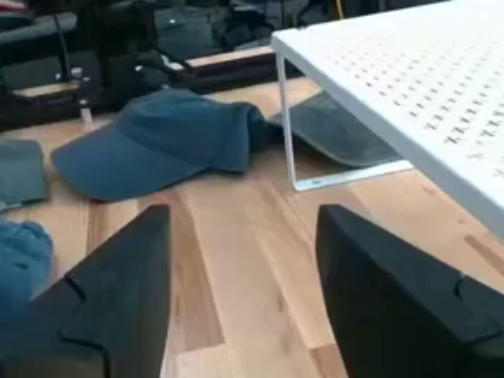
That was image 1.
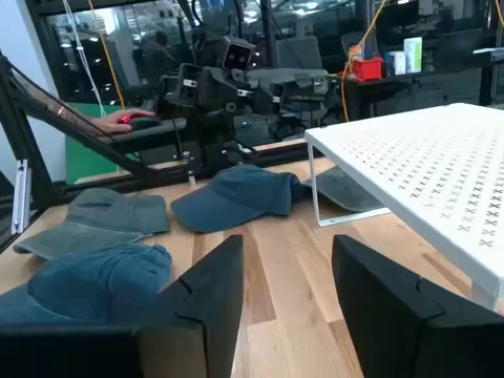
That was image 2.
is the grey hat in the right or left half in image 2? Right.
